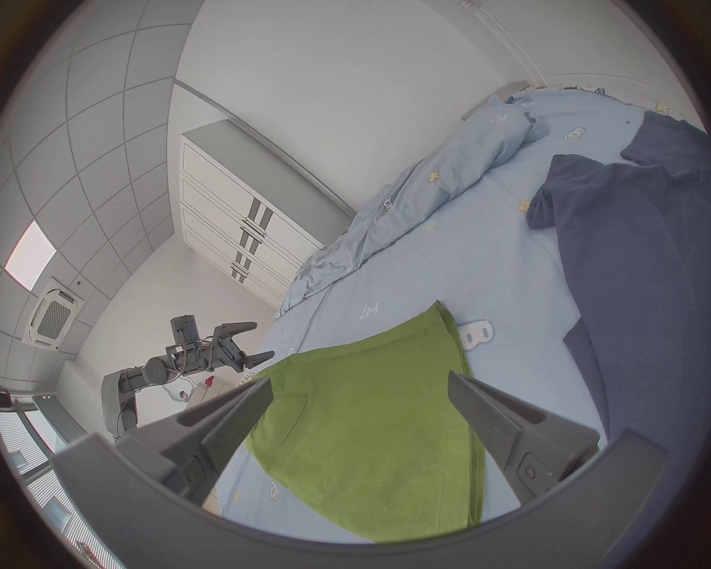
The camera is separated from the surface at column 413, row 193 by 0.47 m.
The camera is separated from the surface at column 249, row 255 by 1.82 m.
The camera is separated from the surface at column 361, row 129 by 1.15 m.
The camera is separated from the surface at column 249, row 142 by 1.30 m.
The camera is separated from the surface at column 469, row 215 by 0.32 m.
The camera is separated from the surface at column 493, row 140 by 0.29 m.
